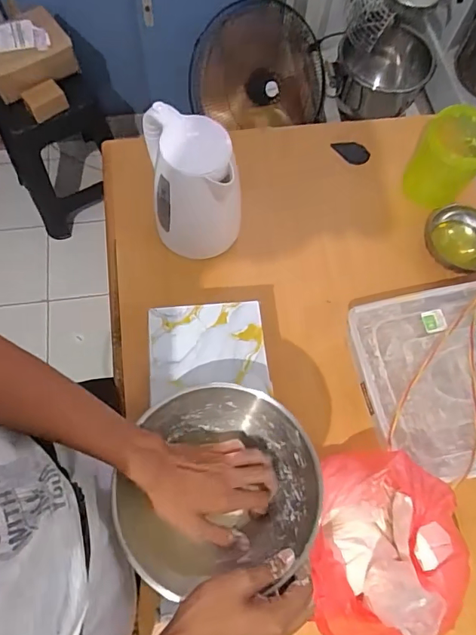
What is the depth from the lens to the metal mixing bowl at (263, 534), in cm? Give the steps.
Edges: (186, 390), (184, 598)
Actual size across the view ~ 23.8 cm
Size in pixels = sqrt((186 - 184)**2 + (598 - 390)**2) = 208 px
Focal length ~ 470 px
Depth = focal length * actual size / size in pixels = 470 * 23.8 / 208 = 53.8 cm
